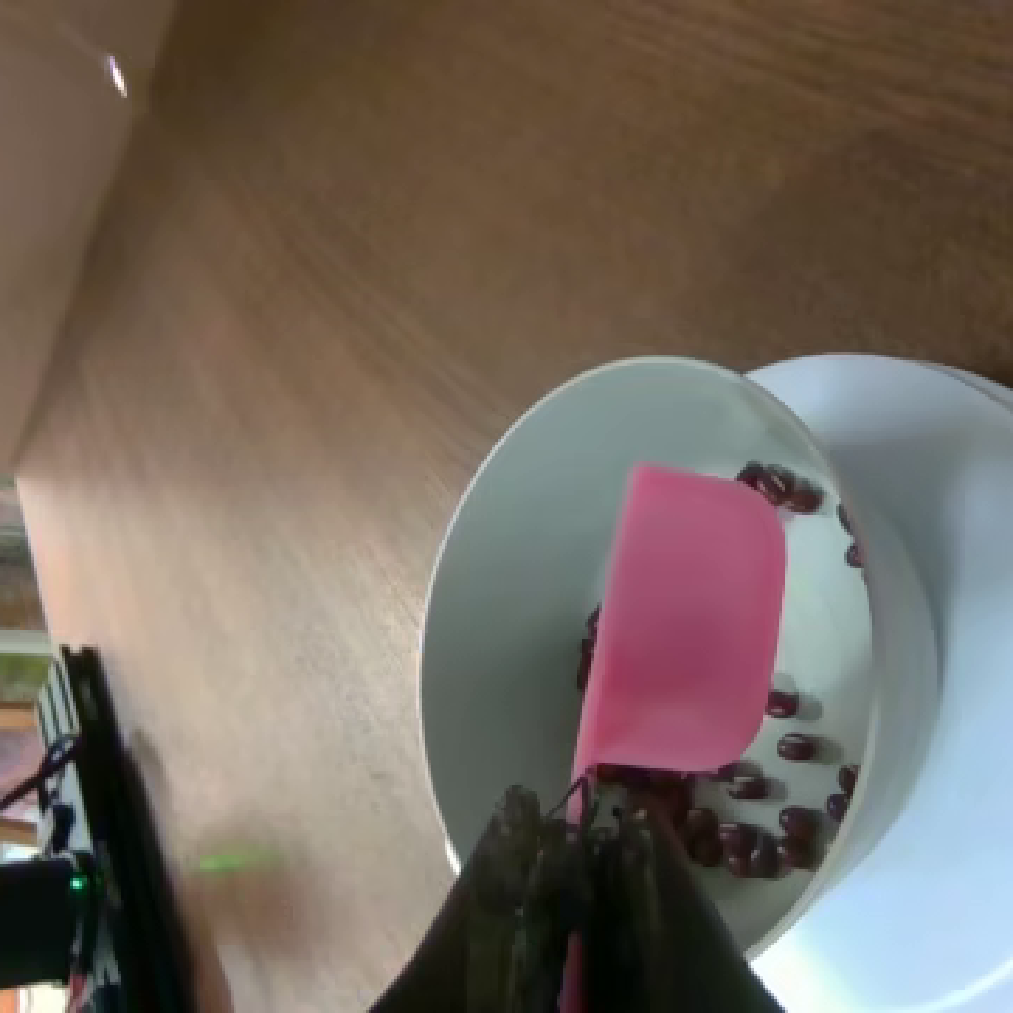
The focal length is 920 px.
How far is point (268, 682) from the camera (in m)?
0.45
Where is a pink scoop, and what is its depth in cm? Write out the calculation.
Position in the image: (696, 586)
Edges: (662, 766), (718, 478)
Apparent span = sqrt((718 - 662)^2 + (766 - 478)^2) = 293 px
Real span ≈ 4.8 cm
Distance from the camera = focal length * real span / apparent span = 920 * 4.8 / 293 = 15.1 cm
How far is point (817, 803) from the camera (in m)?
0.19
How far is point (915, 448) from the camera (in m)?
0.19
